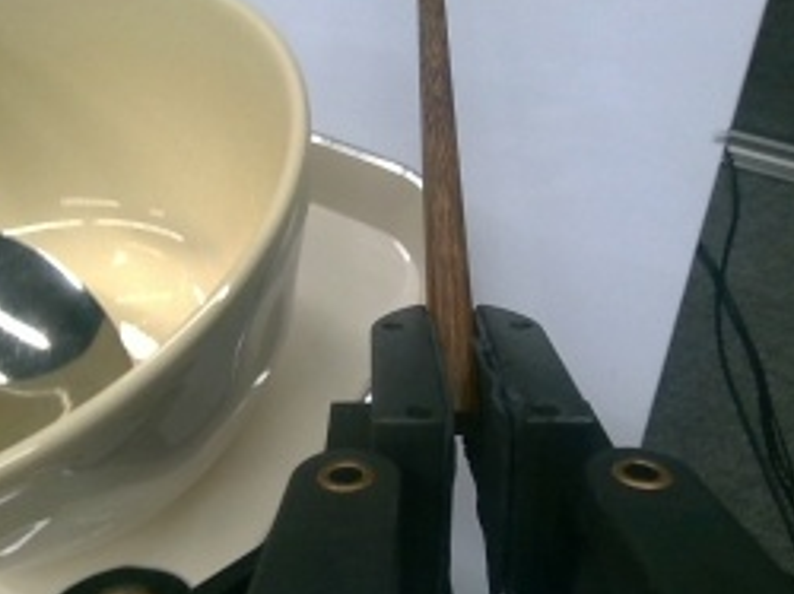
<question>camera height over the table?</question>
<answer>13.7 centimetres</answer>
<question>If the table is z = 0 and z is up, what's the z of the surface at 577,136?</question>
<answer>0.0 centimetres</answer>
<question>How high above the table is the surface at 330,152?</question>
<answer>1.8 centimetres</answer>
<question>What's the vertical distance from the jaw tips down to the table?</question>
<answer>4.2 centimetres</answer>
